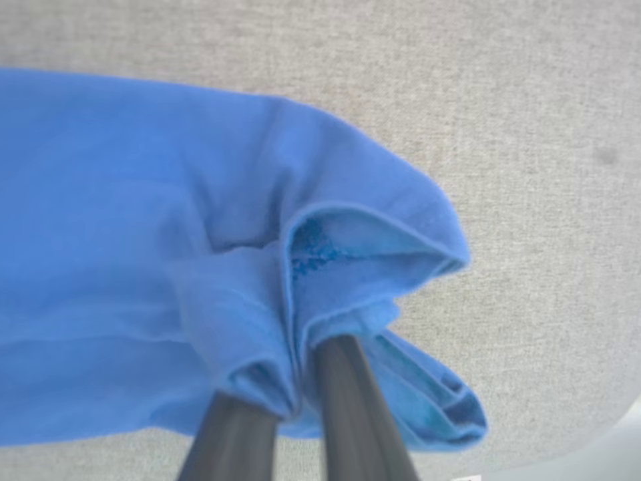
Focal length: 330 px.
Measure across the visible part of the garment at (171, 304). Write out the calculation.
Real size ≈ 12.7 cm
Opposite edges: (171, 84), (172, 430)
Size in pixels = √((172 - 171)² + (430 - 84)²) = 346 px
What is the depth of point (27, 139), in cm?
10.3
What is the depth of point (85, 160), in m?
0.106
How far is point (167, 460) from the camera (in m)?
0.143
